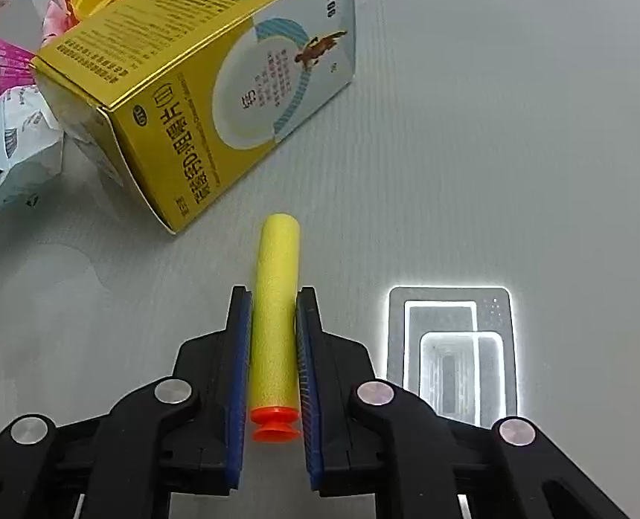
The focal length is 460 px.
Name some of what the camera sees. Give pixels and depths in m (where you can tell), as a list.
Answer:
- glass tabletop (528, 108)
- yellow box (193, 94): 0.131 m
- yellow foam dart (274, 287): 0.121 m

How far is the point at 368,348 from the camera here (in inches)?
5.62

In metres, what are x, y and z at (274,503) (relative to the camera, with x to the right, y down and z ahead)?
(-0.011, 0.072, 0.120)

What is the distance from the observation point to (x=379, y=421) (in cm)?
7.3

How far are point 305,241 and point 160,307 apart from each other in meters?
0.057

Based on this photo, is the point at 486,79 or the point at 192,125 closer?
the point at 192,125

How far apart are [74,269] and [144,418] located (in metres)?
0.118

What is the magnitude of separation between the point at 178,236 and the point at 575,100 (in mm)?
198

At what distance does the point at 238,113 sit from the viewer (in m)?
0.154

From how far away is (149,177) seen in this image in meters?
0.136

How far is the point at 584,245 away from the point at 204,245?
0.145 meters

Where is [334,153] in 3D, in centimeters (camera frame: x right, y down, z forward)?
(0.6, -4.3, 18.4)

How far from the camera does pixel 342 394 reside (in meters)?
0.081

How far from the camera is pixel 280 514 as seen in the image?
0.118 m

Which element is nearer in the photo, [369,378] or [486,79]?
[369,378]

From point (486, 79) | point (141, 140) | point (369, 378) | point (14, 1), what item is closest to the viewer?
point (369, 378)

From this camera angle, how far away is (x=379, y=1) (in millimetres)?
247

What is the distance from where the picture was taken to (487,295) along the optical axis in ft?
0.488
